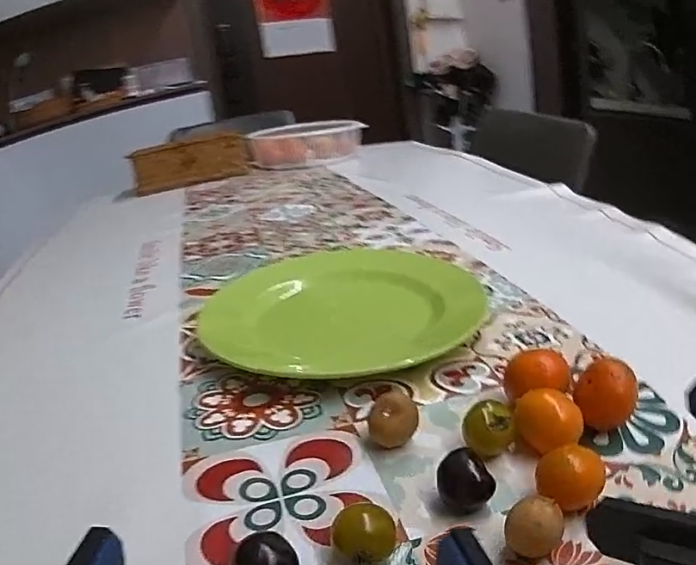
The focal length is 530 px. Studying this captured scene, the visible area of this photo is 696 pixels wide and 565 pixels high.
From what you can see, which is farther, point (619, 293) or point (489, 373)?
point (619, 293)

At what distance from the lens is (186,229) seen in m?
0.754

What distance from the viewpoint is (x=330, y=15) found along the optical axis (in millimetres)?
2405

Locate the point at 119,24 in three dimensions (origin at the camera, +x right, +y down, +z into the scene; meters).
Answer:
(-0.924, -1.181, 1.965)

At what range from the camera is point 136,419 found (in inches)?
12.31

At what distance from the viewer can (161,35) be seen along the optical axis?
6.702 feet

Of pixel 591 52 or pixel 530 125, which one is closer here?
pixel 530 125

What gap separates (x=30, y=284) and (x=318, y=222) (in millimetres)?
400

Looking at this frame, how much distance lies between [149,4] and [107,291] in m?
1.984

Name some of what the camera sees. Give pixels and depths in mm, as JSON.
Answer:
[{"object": "wooden box", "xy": [189, 162], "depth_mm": 1103}, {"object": "green plate", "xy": [342, 312], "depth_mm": 420}]

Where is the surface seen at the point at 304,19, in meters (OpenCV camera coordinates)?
(-0.166, -1.310, 2.377)

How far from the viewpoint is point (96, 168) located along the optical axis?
1.905 m

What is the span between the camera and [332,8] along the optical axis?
94.16 inches

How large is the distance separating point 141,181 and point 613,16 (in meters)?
2.746

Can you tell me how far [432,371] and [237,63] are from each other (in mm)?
2386

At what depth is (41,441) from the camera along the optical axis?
29.5cm

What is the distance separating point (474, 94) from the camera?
223.0 centimetres

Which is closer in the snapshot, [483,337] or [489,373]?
[489,373]
